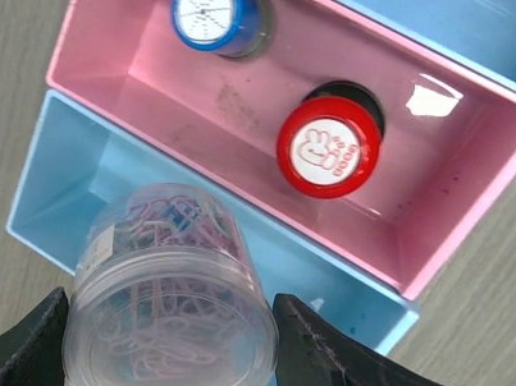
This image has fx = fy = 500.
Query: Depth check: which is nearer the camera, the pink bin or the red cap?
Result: The red cap is closer.
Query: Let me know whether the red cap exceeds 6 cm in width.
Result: No
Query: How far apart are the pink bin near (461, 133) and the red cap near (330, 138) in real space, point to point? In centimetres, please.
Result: That's roughly 9 cm.
